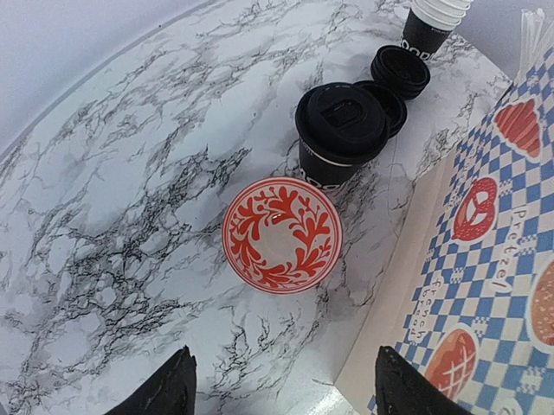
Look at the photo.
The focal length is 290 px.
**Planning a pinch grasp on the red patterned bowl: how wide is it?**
approx. 114 millimeters

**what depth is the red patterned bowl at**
approx. 320 millimeters

